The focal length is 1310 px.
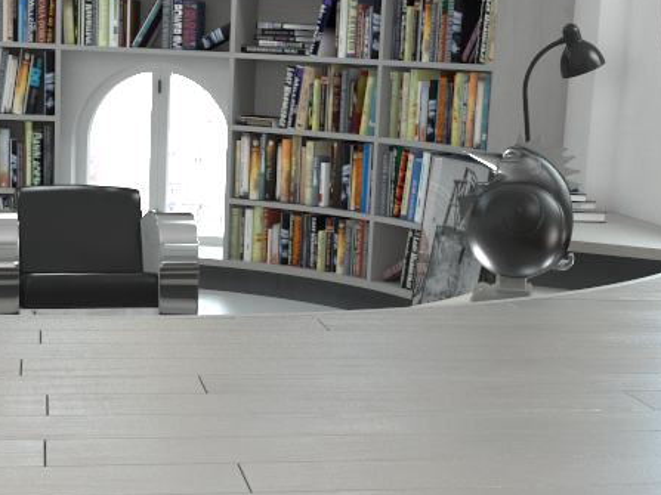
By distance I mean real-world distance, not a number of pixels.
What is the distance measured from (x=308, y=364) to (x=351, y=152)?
4.26 meters

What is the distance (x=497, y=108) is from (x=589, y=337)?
291cm

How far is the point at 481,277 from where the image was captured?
5591mm

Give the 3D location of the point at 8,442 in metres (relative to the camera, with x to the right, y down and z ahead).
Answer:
(-0.48, 0.29, 1.93)

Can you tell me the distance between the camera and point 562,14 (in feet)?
18.8

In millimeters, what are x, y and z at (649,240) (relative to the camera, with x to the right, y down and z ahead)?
(1139, -25, 4684)

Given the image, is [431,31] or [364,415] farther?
[431,31]

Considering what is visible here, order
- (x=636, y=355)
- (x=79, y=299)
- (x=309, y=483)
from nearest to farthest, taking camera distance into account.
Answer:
1. (x=309, y=483)
2. (x=636, y=355)
3. (x=79, y=299)

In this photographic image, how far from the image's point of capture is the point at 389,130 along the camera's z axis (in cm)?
655

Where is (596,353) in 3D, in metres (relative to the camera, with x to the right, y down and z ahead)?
(0.56, 0.22, 2.75)

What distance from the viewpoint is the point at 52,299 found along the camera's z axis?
4.85 meters

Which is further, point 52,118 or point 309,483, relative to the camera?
point 52,118

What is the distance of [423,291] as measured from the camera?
603 centimetres

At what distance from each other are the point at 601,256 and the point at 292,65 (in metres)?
2.82

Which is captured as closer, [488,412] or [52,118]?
[488,412]

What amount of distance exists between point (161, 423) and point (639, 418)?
0.82 metres

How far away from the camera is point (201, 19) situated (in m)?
7.13

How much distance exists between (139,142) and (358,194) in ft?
81.7

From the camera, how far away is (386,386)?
238cm

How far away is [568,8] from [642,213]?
1.01 meters

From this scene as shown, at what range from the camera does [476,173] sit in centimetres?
578

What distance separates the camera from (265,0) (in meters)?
7.18

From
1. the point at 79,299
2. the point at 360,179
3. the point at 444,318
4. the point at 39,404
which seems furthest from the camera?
the point at 360,179
